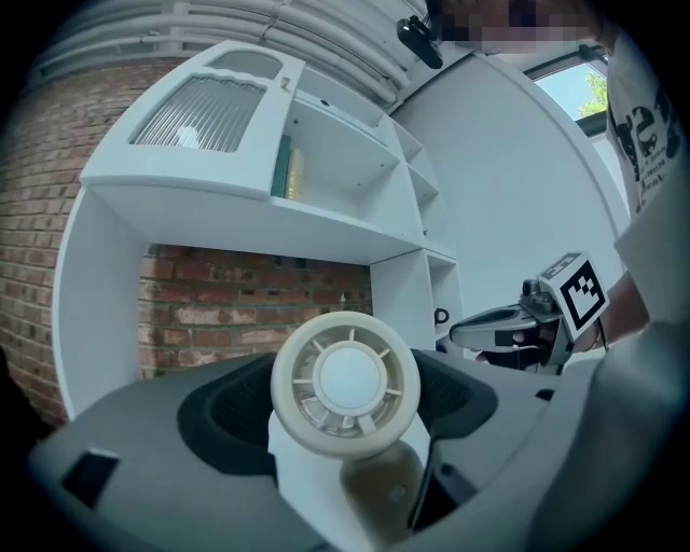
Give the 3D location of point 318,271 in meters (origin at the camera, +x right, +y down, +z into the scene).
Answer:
(-0.100, -0.010, 0.615)

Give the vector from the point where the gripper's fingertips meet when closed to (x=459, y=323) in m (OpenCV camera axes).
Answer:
(0.143, 0.013, 0.074)

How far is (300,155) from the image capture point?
372 mm

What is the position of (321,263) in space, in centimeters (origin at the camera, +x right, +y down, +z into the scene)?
(-9.0, -4.0, 62.8)

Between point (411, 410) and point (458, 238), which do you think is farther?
point (458, 238)

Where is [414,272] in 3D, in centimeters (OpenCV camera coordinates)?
(21.2, -0.5, 47.5)

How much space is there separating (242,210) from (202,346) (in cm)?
41.5

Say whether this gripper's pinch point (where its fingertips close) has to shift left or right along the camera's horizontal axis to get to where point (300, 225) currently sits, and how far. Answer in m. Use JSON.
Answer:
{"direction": "left", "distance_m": 0.093}

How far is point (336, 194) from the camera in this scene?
637 mm

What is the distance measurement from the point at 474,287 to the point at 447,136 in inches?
34.49

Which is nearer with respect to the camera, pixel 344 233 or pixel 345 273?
pixel 344 233

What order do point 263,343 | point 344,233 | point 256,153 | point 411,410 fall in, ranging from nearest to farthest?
point 411,410 < point 256,153 < point 344,233 < point 263,343

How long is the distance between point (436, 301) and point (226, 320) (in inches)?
31.57

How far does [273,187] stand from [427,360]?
0.380m

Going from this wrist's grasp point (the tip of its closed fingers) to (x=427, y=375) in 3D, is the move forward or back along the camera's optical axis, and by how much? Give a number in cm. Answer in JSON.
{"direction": "back", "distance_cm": 2.8}

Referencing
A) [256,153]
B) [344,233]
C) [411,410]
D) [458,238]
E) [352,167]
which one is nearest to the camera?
[411,410]

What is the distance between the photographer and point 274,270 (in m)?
0.520

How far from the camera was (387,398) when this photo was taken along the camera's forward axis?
0.083 m

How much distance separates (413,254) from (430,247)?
65 mm

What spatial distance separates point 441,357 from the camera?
8.3 cm

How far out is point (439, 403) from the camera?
0.069 m

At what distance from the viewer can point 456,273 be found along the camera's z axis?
24.06 inches

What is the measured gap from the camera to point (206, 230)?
10.47 inches

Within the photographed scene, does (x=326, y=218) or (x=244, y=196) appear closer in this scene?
(x=244, y=196)

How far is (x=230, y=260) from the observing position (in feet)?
1.455

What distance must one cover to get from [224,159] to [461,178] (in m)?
0.951

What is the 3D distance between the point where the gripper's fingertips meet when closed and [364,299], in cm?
62.5
